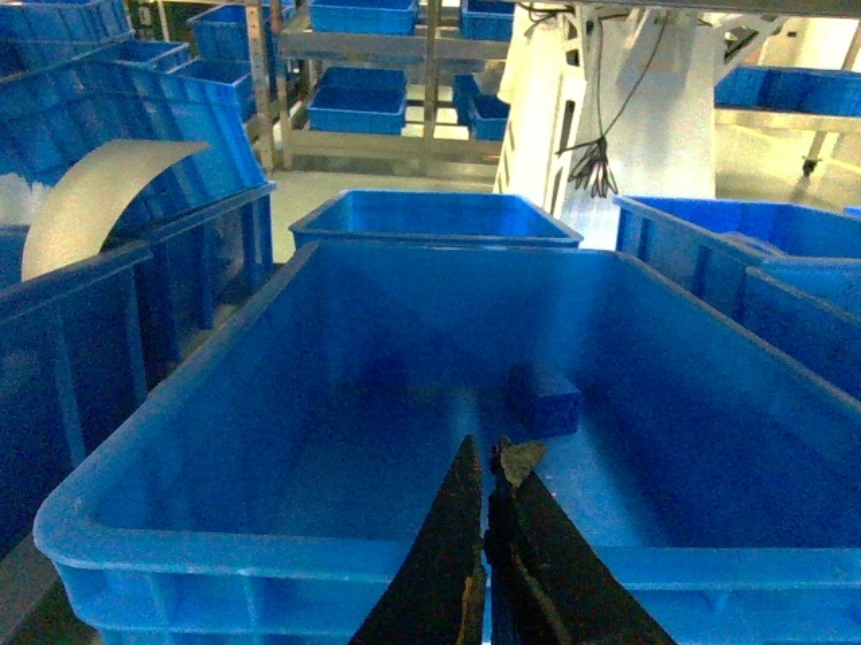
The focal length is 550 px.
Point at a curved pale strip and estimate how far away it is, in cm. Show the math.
Location: (85, 204)
Edges: (22, 271), (155, 141)
Apparent size = sqrt((155 - 22)^2 + (271 - 141)^2) = 186 px
Physical size: about 16.3 cm
Distance from the camera = focal length * physical size / apparent size = 550 * 16.3 / 186 = 48.2 cm
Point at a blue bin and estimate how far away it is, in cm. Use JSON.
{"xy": [369, 215], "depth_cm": 95.0}
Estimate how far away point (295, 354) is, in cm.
42.2
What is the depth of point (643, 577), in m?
0.150
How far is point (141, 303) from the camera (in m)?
0.535
